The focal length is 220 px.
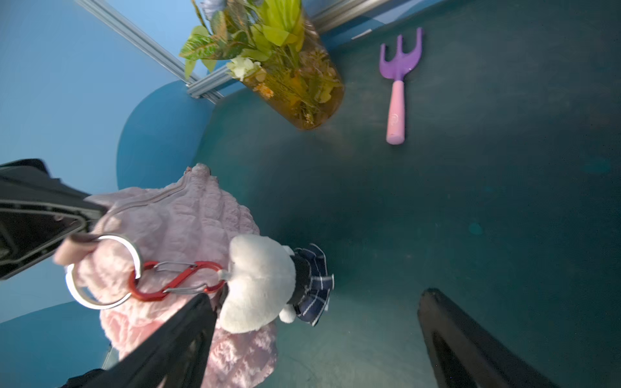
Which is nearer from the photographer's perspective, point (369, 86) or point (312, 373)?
point (312, 373)

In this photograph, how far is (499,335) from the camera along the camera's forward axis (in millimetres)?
208

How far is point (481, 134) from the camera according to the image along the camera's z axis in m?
0.281

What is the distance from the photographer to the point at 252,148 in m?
0.585

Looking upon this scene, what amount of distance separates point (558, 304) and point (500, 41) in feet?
1.040

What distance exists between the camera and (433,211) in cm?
27.9

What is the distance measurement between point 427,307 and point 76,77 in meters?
0.906

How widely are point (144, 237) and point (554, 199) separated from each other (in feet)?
1.239

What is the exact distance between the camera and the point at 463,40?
13.53 inches

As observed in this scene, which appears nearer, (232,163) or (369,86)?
(369,86)

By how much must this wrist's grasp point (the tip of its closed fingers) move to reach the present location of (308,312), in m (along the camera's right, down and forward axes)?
(-0.003, 0.085, 0.148)

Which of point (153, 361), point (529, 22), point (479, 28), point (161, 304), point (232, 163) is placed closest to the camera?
point (153, 361)

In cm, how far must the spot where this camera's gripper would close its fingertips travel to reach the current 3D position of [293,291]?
12.7

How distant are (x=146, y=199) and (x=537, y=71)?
0.453 meters

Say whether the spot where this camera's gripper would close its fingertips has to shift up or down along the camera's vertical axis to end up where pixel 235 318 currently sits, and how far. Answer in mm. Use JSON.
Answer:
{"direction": "down", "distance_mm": 47}

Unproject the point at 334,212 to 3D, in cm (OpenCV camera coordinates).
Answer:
(4.0, 4.7, 36.2)

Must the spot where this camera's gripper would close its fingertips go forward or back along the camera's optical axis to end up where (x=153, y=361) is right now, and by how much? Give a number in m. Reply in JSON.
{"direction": "back", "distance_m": 0.031}

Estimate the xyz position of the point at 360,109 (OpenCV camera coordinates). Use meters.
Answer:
(0.095, -0.130, 0.413)

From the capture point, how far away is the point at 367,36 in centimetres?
48.0

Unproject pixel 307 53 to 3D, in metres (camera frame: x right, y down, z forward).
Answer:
(-0.007, -0.205, 0.370)

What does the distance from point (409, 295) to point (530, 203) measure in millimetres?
158

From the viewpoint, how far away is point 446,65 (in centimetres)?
34.4

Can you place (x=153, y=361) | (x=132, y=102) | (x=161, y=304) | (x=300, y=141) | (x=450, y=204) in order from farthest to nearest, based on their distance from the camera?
(x=132, y=102) > (x=300, y=141) > (x=450, y=204) > (x=161, y=304) > (x=153, y=361)

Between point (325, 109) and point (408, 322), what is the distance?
0.357m

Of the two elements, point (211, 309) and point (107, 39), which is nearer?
point (211, 309)

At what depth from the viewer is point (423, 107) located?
34.0cm

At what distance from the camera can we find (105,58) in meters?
0.634
